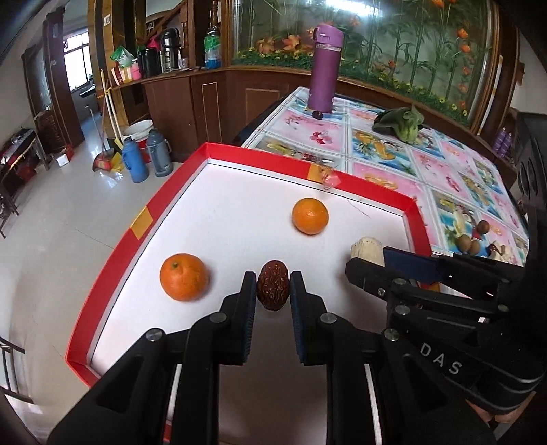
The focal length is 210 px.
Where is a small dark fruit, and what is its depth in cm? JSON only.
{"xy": [272, 294], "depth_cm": 11.2}
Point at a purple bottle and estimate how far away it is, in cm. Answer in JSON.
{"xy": [320, 87], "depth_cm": 40.0}
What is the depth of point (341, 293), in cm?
15.4
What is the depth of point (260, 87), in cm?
111.8
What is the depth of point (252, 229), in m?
0.187
